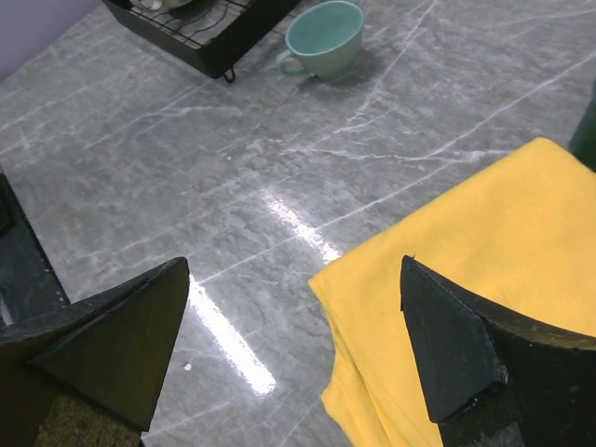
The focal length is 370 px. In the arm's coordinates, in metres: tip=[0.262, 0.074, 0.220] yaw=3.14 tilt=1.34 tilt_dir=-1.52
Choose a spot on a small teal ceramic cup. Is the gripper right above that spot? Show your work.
Small teal ceramic cup: pixel (323, 37)
Where the gripper would land: (351, 336)
Error right in the picture ~ -0.015 m
Error up in the picture ~ 0.367 m
Picture right, in the arm's axes = (cos(yaw), sin(yaw)) = (cos(3.14), sin(3.14)) = (-1.000, 0.002)
Picture up, in the arm's axes = (-sin(yaw), cos(yaw)) = (-0.002, -1.000)
Move = error right * picture right + error up * picture up = -0.015 * (-1.000, 0.002) + 0.367 * (-0.002, -1.000) = (0.014, -0.367) m
New position = tip + move = (0.262, 0.074) + (0.014, -0.367) = (0.276, -0.293) m
Distance to move = sqrt(0.014**2 + (-0.367)**2) = 0.367 m
Lined up (within 0.02 m)? 0.367 >= 0.02, so no
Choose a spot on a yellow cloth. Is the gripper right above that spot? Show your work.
Yellow cloth: pixel (509, 235)
Where the gripper would land: (351, 336)
Error right in the picture ~ 0.140 m
Error up in the picture ~ 0.077 m
Picture right, in the arm's axes = (cos(yaw), sin(yaw)) = (cos(3.14), sin(3.14)) = (-1.000, 0.002)
Picture up, in the arm's axes = (-sin(yaw), cos(yaw)) = (-0.002, -1.000)
Move = error right * picture right + error up * picture up = 0.140 * (-1.000, 0.002) + 0.077 * (-0.002, -1.000) = (-0.140, -0.077) m
New position = tip + move = (0.262, 0.074) + (-0.140, -0.077) = (0.122, -0.003) m
Distance to move = sqrt((-0.140)**2 + (-0.077)**2) = 0.160 m
Lined up (within 0.02 m)? 0.160 >= 0.02, so no
